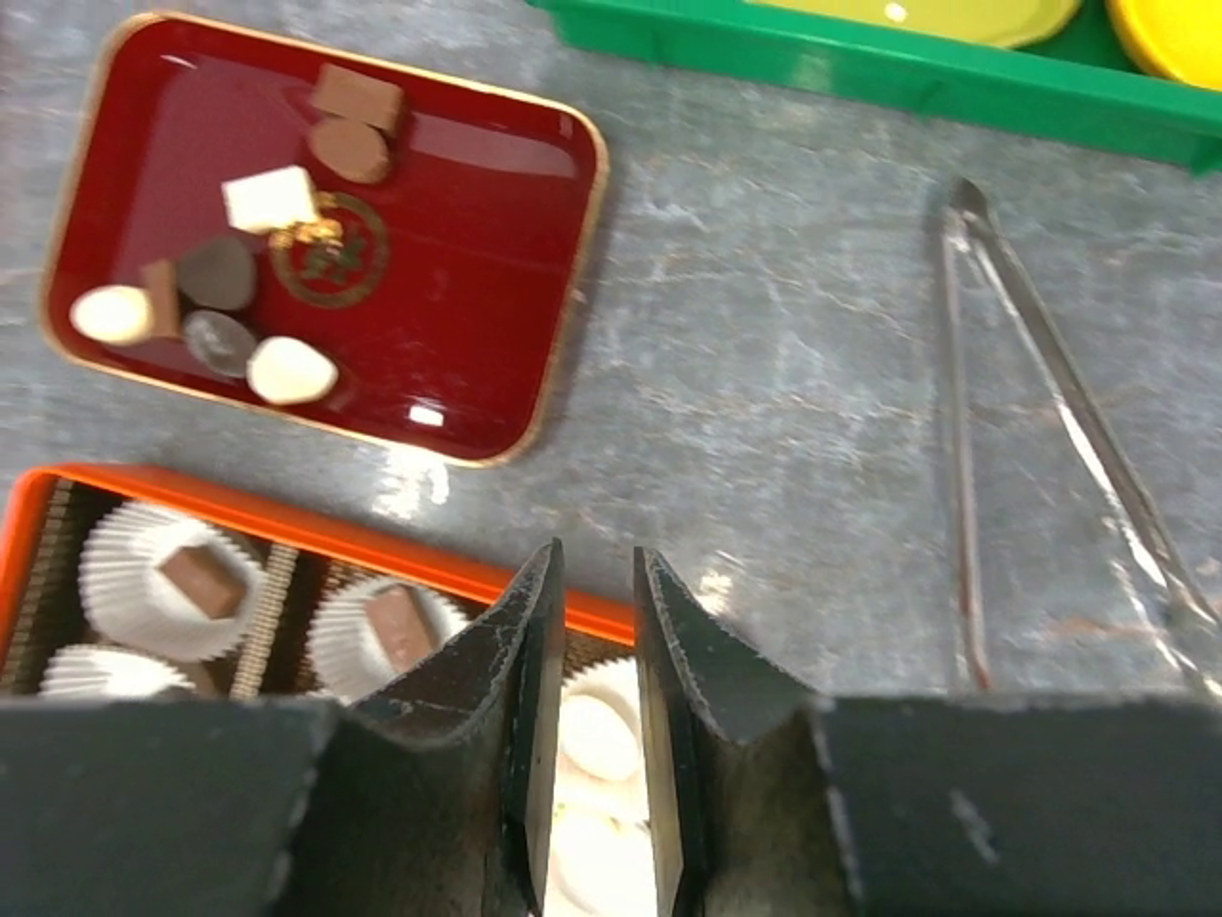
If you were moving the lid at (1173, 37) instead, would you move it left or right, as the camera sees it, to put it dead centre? left
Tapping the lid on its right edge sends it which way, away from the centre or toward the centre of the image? toward the centre
